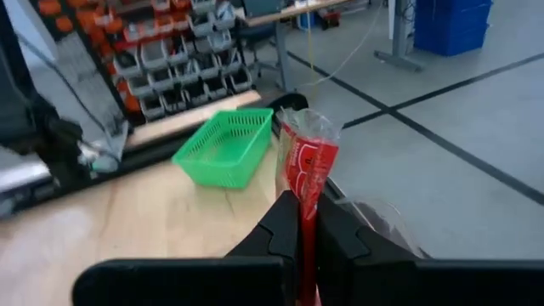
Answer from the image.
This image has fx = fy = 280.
Q1. Quick one: depth of the spot at <420, 93>? Round it. Tell me briefly.
A1. Approximately 2.1 m.

Q2. What depth does the camera see the spot at <291, 82> at? Round it. Tell me briefly.
A2. 2.6 m or so.

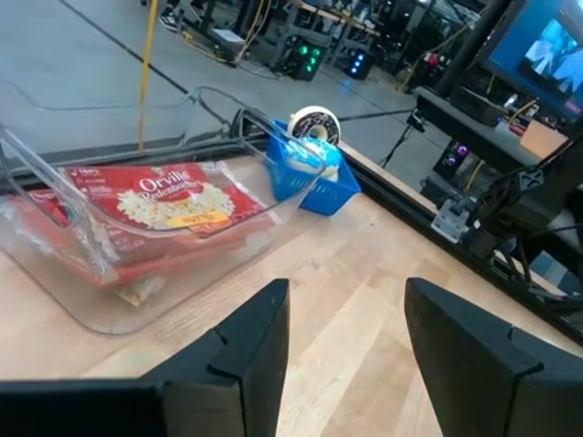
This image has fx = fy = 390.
Q3. Quick one: depth of the spot at <515, 91>? Round it. Tell me briefly.
A3. Approximately 1.0 m.

Q4. What depth does the camera see the spot at <395, 71> at? Round it. Tell me briefly.
A4. 5.0 m or so.

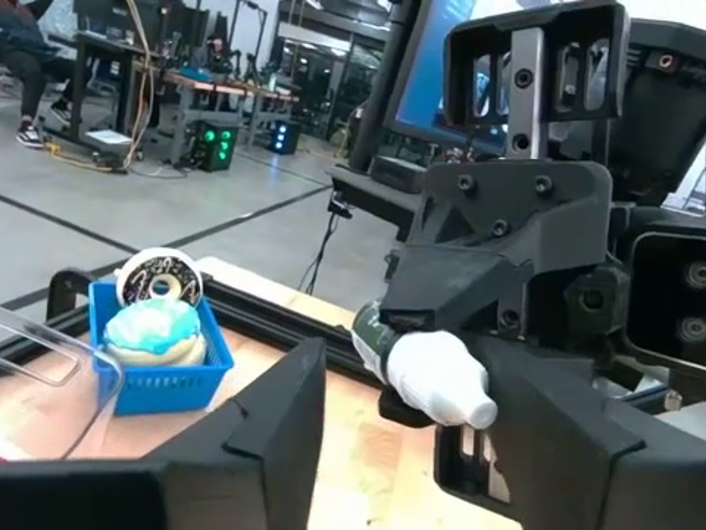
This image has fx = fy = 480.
Q5. Quick one: depth of the spot at <108, 37>? Round it. Tell me briefly.
A5. Approximately 3.8 m.

Q6. What depth does the camera see the spot at <333, 274> at? Round it. Tell me briefly.
A6. 3.1 m or so.

